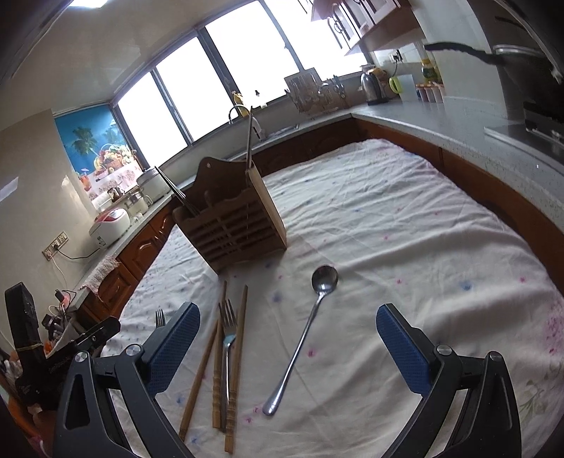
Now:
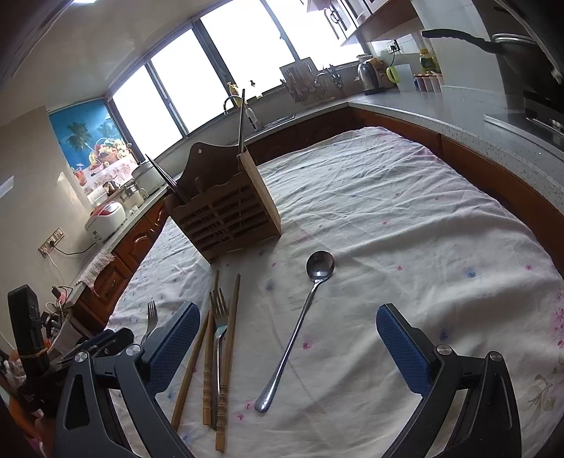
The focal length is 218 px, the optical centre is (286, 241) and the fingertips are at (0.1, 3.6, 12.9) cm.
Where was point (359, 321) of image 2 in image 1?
[360, 331]
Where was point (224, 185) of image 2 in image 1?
[233, 200]
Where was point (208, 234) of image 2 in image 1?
[216, 246]
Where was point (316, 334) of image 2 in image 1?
[320, 343]
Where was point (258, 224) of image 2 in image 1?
[264, 237]
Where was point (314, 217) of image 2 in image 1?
[318, 232]
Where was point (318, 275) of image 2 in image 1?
[322, 288]
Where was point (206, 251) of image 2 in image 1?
[213, 262]
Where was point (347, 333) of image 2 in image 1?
[349, 342]
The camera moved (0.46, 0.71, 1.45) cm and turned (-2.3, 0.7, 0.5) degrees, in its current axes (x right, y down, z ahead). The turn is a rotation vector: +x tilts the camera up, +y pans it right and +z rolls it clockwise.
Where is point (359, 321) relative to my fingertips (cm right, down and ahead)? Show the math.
Match in image 1: (360, 331)
Lens distortion: too large to triangulate
Estimated depth ≈ 17.8 cm
Right of the camera ≈ 6.5 cm
Down from the camera ≈ 7.1 cm
Offset = (right, down, depth) − fingertips = (6.5, 7.1, 17.8) − (0.1, 3.6, 12.9) = (6.4, 3.5, 4.9) cm
Would the fingertips close on that exact spot? no
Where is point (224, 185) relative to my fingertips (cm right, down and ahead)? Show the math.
Match in image 1: (233, 200)
Lens distortion: small
With the camera's turn undone = (233, 200) rotated by (2.3, -0.7, -0.5) degrees = (229, 191)
Shift in y = 191 − 185 = 6 px, too small to triangulate
Estimated depth ≈ 28.8 cm
Right of the camera ≈ -8.6 cm
Down from the camera ≈ -7.8 cm
Offset = (right, down, depth) − fingertips = (-8.6, -7.8, 28.8) − (0.1, 3.6, 12.9) = (-8.7, -11.4, 15.9) cm
Would the fingertips close on that exact spot? no
